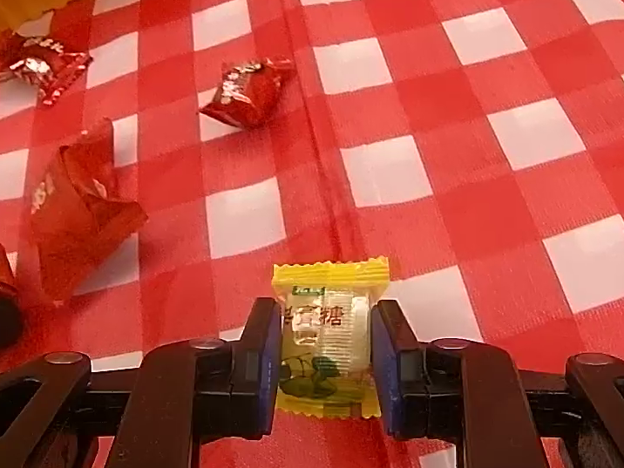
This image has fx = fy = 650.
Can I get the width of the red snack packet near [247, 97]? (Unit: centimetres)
It's about 2.4cm across.
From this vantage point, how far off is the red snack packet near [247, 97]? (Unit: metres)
0.242m from the camera.
